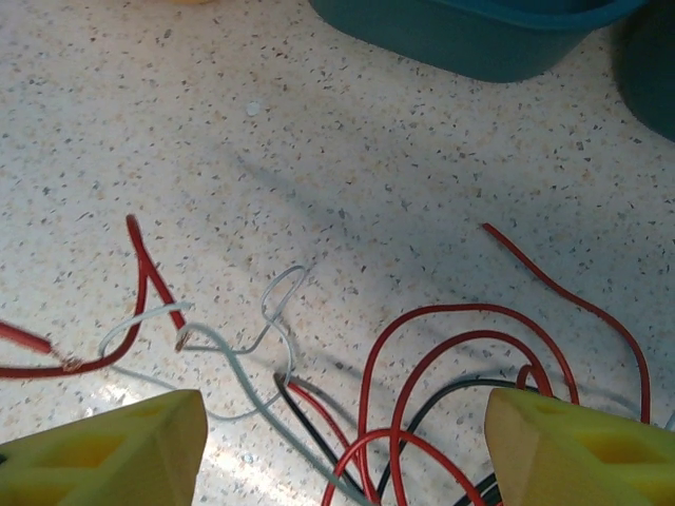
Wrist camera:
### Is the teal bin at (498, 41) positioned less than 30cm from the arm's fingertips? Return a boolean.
True

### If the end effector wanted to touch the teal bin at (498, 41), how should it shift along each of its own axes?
Right 6.0cm, up 7.7cm, forward 11.3cm

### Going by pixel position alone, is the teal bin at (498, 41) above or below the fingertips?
Above

